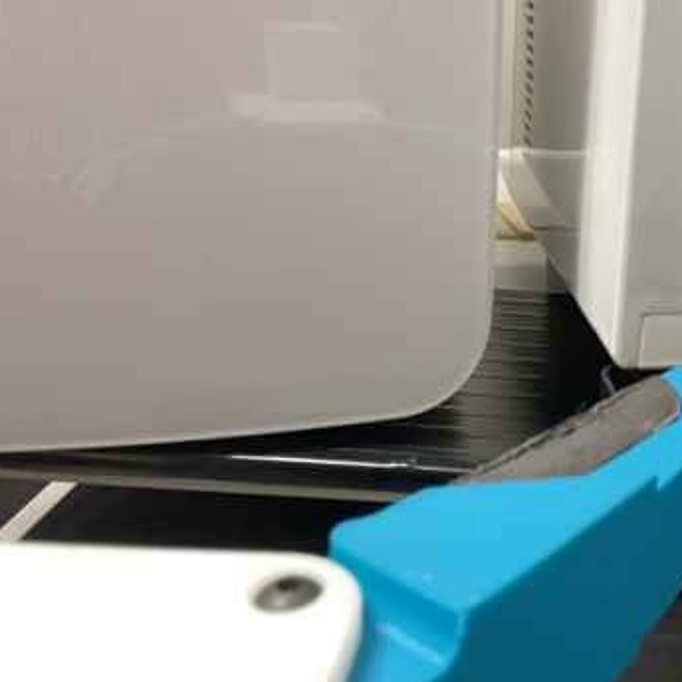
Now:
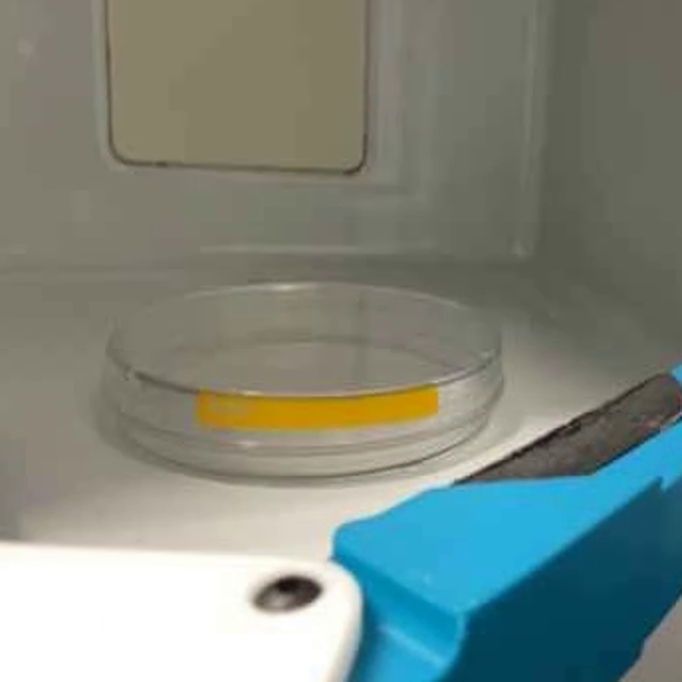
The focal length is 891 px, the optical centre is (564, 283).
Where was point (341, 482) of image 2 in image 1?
out of view
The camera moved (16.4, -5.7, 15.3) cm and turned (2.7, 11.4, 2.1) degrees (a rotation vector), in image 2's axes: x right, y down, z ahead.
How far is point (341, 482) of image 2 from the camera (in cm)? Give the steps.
Same point in image 1: out of view, so can't triangulate
Estimated depth ~ 17.3 cm
